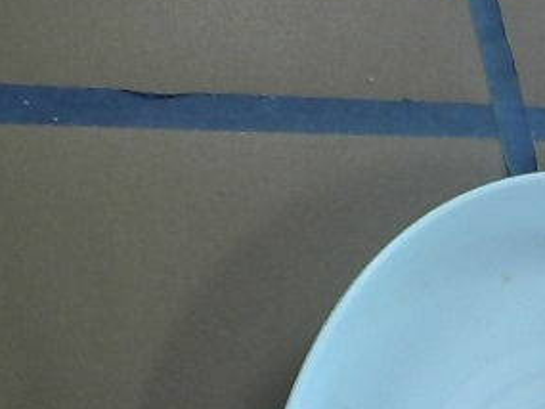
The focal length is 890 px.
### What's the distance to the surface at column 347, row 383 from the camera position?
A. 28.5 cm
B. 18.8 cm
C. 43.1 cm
B

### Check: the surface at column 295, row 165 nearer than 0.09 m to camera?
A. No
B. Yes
A

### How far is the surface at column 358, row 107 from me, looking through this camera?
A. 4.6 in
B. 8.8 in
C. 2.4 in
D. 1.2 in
B

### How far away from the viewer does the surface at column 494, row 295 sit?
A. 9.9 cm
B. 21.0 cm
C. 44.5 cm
B

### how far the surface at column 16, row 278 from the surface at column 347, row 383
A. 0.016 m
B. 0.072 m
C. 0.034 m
B

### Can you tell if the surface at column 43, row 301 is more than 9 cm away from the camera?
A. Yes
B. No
A

